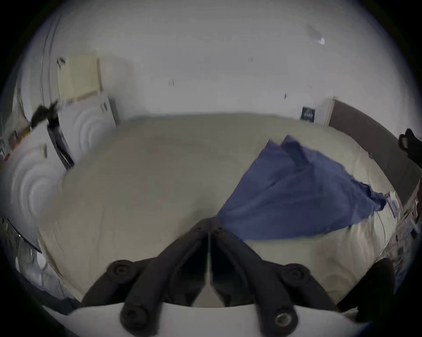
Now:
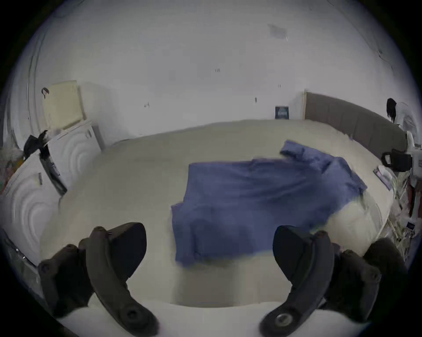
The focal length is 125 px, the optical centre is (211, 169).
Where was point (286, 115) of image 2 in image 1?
[311, 118]
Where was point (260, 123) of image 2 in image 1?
[288, 121]
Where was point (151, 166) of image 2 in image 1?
[178, 148]
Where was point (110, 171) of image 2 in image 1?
[126, 149]
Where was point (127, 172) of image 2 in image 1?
[147, 152]
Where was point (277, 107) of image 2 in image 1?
[304, 108]
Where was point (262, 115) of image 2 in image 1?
[288, 113]
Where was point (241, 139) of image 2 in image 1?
[274, 134]
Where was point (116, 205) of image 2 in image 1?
[135, 192]
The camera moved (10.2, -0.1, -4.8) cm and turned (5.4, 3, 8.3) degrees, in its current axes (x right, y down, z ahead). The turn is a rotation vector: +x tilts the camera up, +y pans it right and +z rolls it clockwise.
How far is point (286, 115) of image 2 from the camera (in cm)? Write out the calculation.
In image 1: (311, 118)
Lens distortion: too large to triangulate
Estimated depth ≈ 109.1 cm
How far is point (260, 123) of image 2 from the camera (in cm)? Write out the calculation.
In image 1: (288, 121)
Lens distortion: too large to triangulate
Estimated depth ≈ 92.9 cm
